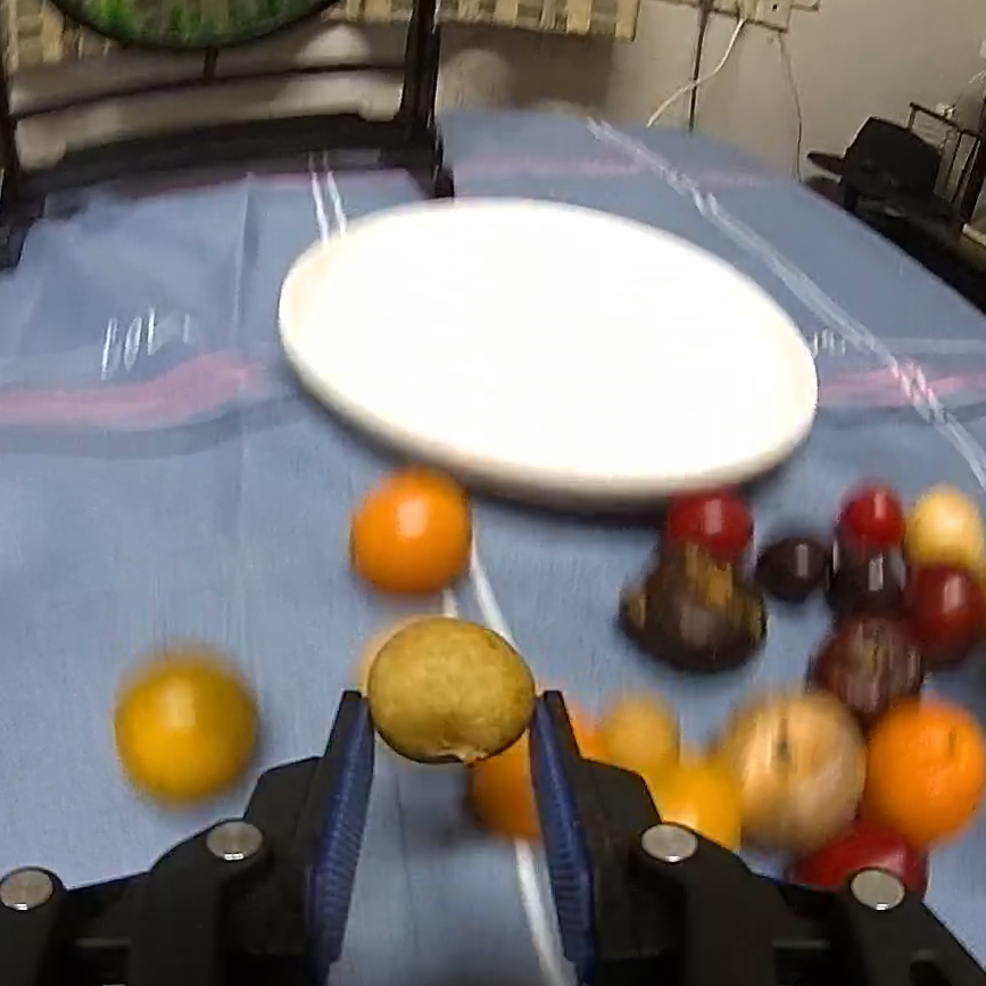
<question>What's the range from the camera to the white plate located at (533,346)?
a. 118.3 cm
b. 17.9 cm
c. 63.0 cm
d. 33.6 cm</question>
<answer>d</answer>
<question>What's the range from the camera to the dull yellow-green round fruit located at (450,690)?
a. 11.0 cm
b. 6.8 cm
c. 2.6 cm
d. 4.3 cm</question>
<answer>a</answer>
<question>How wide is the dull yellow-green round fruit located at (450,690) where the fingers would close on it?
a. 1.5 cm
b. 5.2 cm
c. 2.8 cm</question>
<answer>c</answer>
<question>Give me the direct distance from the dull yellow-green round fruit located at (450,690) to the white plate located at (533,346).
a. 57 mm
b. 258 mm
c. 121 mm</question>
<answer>b</answer>
